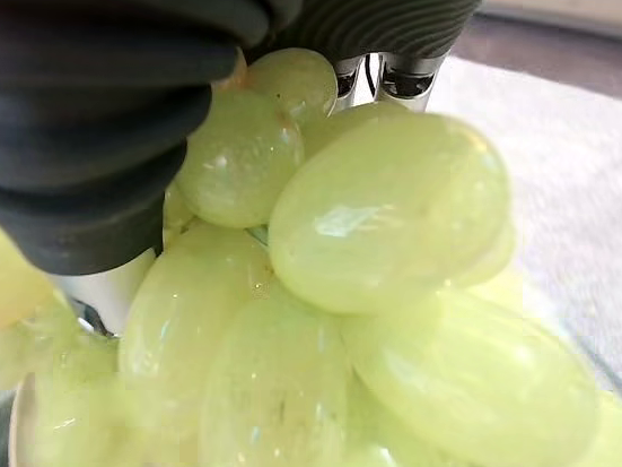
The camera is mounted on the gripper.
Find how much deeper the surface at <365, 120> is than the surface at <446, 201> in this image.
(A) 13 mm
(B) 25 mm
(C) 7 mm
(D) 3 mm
B
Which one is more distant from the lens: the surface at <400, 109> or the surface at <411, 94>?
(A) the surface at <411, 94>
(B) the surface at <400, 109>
A
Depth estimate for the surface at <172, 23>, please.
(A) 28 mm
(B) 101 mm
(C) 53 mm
C
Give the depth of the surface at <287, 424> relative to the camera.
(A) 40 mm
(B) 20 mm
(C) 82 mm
C
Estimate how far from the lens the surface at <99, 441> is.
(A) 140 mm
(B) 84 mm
B
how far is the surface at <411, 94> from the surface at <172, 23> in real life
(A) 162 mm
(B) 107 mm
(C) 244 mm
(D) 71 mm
B
